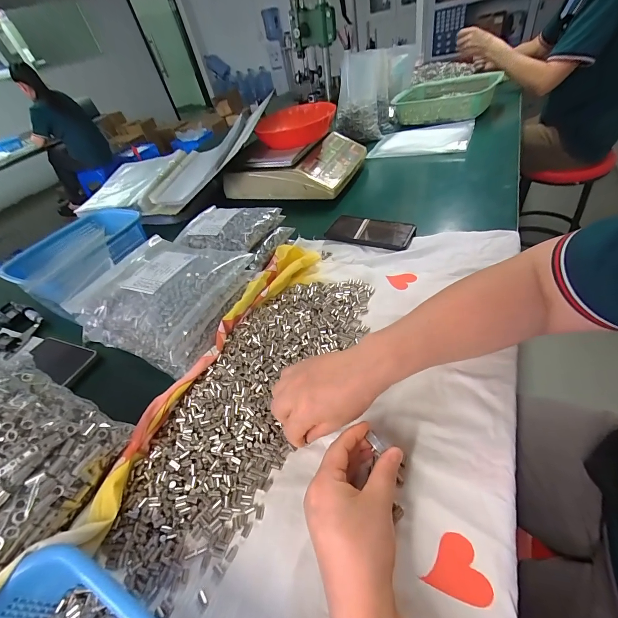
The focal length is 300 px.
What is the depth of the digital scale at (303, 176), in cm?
81.2
